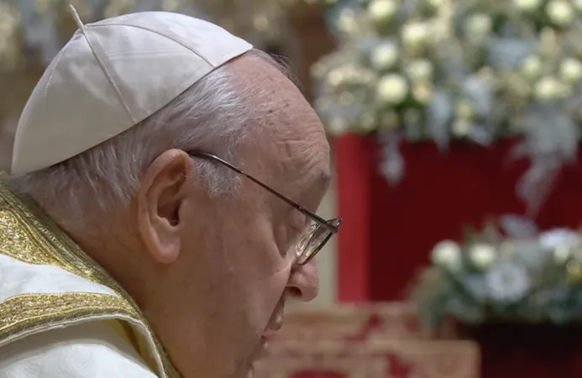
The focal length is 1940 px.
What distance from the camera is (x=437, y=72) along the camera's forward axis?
6867mm

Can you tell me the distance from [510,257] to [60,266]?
3681mm

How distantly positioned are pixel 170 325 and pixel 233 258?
0.12 m

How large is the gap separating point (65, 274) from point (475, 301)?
12.2 feet

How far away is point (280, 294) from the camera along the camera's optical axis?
2715mm

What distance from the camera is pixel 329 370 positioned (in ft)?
19.6

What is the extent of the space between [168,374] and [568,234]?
3617 mm

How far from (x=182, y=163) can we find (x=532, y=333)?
12.6 feet

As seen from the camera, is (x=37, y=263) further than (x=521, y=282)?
No

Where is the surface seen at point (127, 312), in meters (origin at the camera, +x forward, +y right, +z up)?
(2.29, -0.19, -0.15)

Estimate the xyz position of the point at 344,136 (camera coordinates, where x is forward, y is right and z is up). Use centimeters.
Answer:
(677, 19, 18)

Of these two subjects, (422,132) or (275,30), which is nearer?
(422,132)

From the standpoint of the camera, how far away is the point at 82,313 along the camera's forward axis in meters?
2.20

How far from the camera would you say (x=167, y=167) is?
2.45m

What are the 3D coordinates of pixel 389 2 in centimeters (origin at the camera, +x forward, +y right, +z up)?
(700, 35, 68)

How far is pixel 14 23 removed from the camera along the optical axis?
8781mm

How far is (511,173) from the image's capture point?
6320mm

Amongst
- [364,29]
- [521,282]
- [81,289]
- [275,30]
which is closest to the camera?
[81,289]

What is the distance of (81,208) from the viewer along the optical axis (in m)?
2.52

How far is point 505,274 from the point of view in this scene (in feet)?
19.4

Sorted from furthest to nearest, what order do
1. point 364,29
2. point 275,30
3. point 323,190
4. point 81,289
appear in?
point 275,30 → point 364,29 → point 323,190 → point 81,289

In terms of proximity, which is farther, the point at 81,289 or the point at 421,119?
the point at 421,119

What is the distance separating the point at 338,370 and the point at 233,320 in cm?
339
